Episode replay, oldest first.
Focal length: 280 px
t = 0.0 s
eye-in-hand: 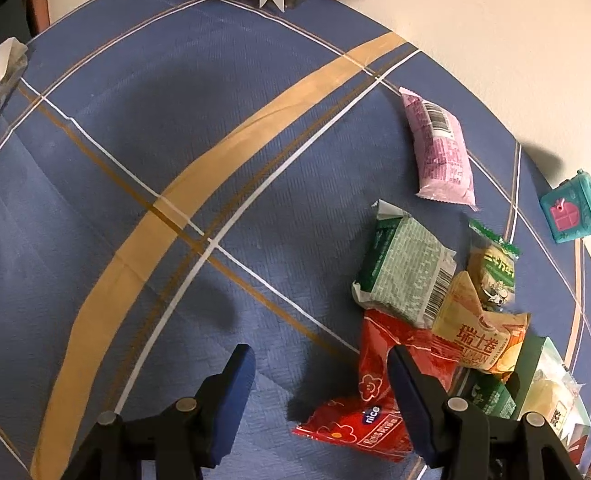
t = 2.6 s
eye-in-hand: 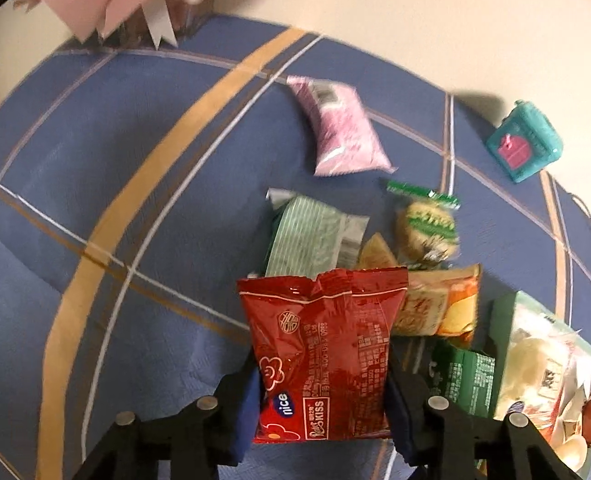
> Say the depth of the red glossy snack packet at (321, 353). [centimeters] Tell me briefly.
9.2 cm from the camera.
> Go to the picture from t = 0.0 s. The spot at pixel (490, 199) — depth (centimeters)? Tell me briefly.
23.0 cm or so.
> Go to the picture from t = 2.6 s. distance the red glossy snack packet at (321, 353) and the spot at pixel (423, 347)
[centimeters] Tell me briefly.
Approximately 12.0 cm.
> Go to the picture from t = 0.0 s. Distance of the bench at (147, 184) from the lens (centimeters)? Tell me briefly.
Around 15.3 cm.
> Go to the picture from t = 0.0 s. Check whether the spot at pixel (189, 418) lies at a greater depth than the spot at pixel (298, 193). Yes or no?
No.
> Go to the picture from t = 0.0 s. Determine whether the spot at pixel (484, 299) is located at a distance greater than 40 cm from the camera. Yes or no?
No.
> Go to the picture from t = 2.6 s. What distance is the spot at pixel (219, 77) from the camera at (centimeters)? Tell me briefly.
Roughly 24.7 cm.
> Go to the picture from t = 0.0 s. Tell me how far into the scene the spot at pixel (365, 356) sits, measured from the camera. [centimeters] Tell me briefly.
Somewhere near 12.4 cm.
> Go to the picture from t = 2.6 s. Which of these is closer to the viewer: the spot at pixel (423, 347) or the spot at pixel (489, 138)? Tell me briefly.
It looks like the spot at pixel (423, 347) is nearer.
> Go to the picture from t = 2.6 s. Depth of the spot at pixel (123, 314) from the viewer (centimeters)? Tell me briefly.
I'd say 14.8 cm.
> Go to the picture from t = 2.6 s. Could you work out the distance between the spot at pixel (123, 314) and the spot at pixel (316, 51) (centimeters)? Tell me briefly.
About 34.2 cm.
